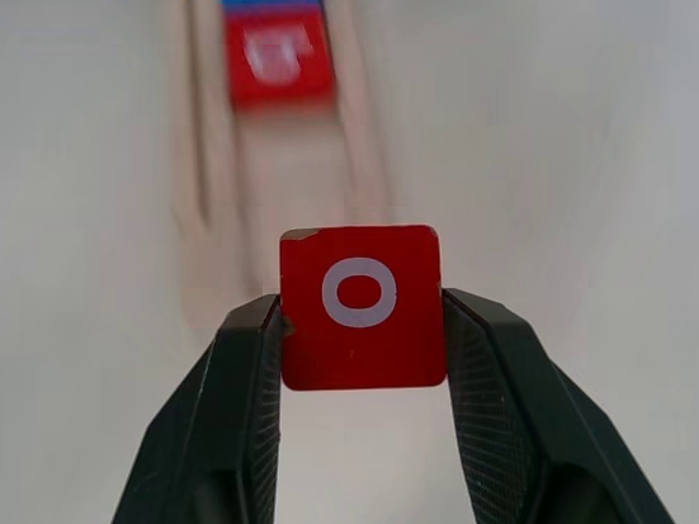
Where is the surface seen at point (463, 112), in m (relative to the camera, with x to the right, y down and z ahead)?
(0.040, -0.052, 0.175)

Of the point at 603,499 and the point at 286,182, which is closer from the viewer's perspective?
the point at 603,499

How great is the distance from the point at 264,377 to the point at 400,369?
33 mm

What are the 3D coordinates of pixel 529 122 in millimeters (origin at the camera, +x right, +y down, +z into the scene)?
(63, -49, 177)

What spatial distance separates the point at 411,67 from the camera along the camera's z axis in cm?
17.6

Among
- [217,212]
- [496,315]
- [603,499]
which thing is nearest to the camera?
[603,499]

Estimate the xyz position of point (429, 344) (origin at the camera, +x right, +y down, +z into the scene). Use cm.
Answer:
(1.5, 1.6, 9.6)

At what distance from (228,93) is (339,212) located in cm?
5.6

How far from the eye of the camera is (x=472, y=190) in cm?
17.0

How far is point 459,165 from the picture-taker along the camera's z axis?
0.563 ft

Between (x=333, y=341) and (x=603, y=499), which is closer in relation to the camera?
(x=603, y=499)

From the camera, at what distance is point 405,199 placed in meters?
0.168

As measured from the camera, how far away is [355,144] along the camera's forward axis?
0.172 m

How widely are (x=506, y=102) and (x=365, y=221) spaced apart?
0.067m

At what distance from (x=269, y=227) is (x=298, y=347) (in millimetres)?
72

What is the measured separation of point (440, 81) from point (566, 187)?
0.057 metres

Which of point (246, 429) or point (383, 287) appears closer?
point (246, 429)

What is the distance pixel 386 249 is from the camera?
10.1 cm

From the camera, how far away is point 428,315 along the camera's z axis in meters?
0.097

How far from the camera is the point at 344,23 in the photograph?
0.177 m

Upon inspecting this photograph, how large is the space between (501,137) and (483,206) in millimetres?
26

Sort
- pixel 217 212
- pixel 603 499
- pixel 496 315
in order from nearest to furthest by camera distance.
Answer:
pixel 603 499 → pixel 496 315 → pixel 217 212

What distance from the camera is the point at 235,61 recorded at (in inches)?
6.65
